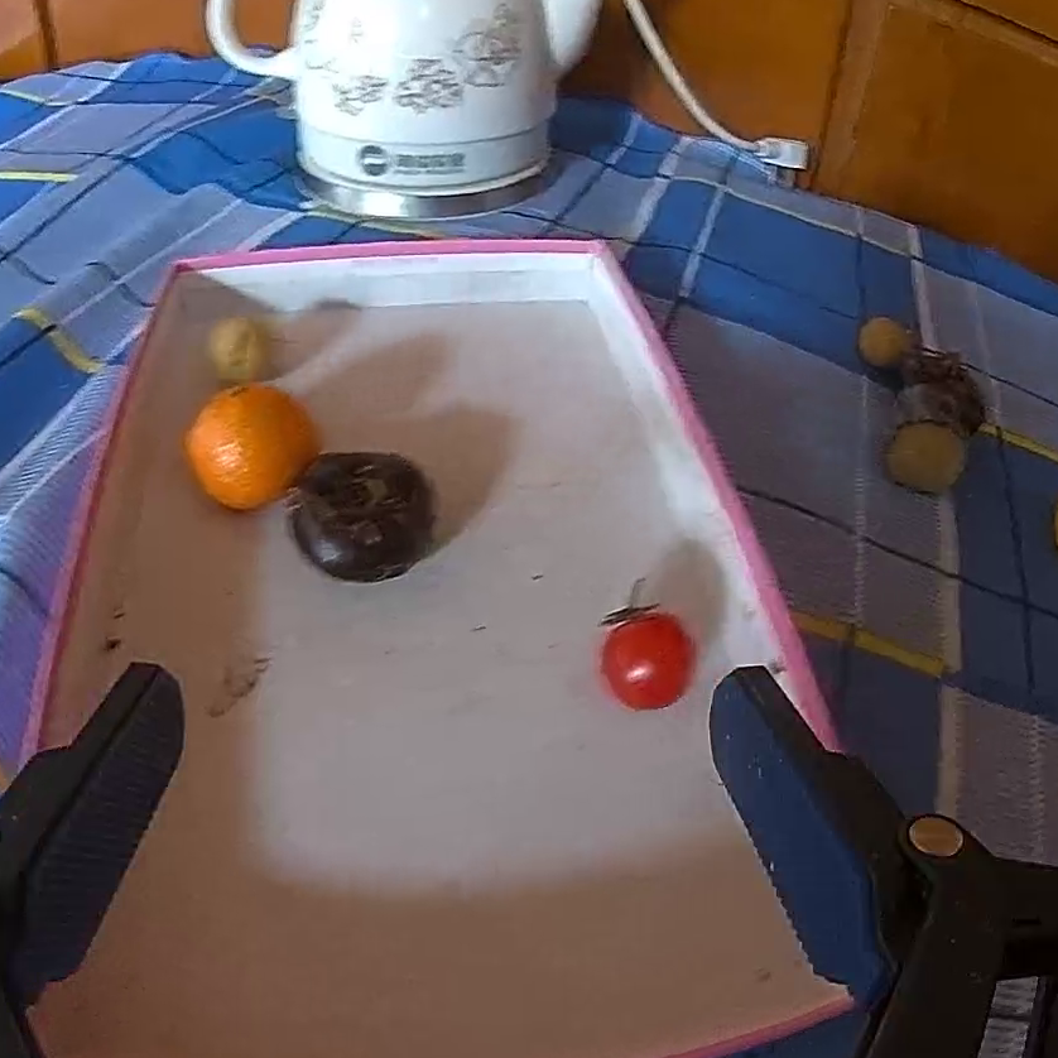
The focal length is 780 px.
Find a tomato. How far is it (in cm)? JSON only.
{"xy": [648, 659], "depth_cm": 18.6}
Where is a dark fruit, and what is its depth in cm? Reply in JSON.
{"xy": [364, 517], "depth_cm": 21.5}
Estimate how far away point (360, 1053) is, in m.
0.13
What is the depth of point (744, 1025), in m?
0.13
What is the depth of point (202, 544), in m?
0.23
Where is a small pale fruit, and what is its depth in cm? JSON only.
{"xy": [240, 346], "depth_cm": 27.8}
